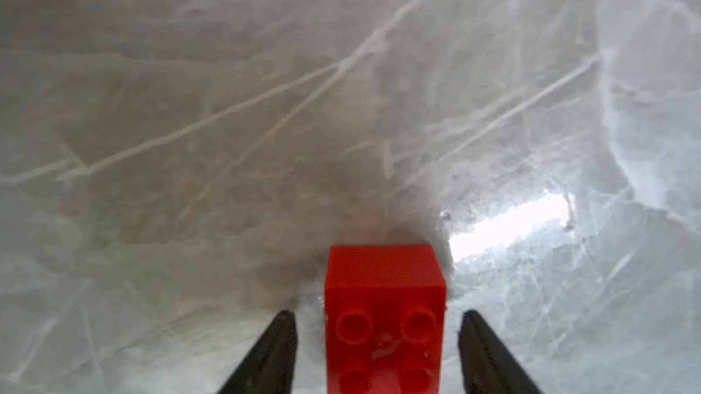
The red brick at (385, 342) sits 0.5 in from the gripper's fingertips.
